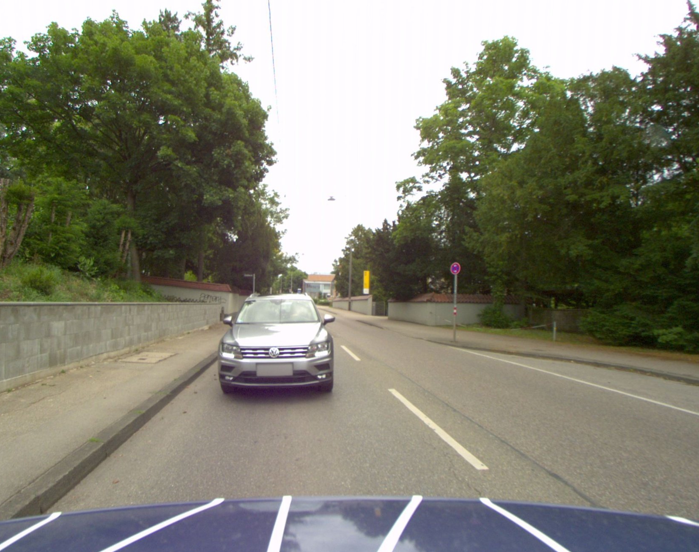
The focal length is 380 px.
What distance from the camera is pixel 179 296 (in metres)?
22.4

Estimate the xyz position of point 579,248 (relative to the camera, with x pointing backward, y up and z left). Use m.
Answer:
(-14.71, 0.85, -7.60)

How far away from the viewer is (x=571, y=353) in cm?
1370

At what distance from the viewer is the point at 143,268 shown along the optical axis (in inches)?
889

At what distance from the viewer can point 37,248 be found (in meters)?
9.38

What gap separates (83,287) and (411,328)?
16.8m

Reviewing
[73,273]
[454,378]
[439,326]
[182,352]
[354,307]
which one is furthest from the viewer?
[354,307]

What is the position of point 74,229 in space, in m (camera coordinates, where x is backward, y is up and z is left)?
(-10.22, 1.38, 8.09)

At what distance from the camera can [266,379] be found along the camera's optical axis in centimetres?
525

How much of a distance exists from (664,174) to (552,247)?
417 centimetres

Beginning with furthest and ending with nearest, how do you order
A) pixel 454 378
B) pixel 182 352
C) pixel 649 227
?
pixel 649 227 → pixel 182 352 → pixel 454 378

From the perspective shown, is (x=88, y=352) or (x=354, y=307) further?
(x=354, y=307)

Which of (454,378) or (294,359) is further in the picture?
(454,378)

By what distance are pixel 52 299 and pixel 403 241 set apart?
2042 cm

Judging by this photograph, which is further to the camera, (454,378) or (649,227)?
(649,227)

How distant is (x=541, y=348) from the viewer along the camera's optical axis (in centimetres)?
1466

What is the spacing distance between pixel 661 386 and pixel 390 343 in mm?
7521

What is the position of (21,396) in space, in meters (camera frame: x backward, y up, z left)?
(-4.77, -1.73, 4.77)

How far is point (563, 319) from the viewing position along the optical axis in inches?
899

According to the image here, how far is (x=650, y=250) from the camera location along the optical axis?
14.3 meters

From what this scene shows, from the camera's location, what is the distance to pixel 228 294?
23.4m

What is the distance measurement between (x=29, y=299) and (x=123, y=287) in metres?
6.66

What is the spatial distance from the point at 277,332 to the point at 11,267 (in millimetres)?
7244
